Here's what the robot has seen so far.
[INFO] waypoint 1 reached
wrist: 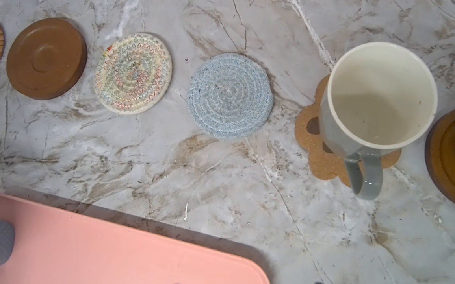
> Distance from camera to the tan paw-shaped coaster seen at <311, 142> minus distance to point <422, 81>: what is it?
I'd say 10.2 cm.
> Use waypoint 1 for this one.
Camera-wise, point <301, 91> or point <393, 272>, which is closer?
point <393, 272>
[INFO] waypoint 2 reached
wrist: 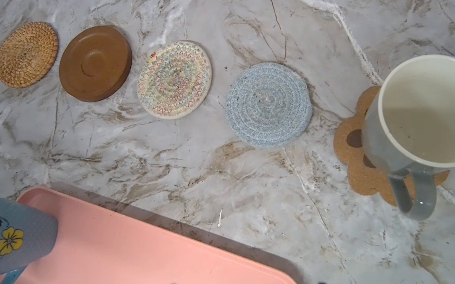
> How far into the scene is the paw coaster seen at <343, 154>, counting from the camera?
28.8 cm.
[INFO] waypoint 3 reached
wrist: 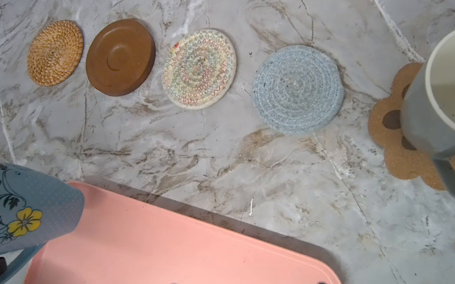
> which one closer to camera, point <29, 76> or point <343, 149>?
Point <343, 149>, by the look of it.
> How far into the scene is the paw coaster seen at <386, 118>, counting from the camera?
27.1 cm.
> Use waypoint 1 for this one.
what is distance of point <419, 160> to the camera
Maybe 27.8 cm.
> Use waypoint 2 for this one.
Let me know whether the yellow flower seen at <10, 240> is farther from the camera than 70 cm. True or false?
False
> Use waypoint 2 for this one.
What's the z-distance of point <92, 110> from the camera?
39.3 cm.
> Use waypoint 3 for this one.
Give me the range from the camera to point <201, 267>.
Point <201, 267> sits about 30.4 cm away.
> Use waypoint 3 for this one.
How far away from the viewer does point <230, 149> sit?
32.6 cm or so.
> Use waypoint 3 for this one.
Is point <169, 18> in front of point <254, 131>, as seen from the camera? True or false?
False
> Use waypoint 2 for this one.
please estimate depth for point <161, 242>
The camera is 31.7 cm from point <161, 242>.
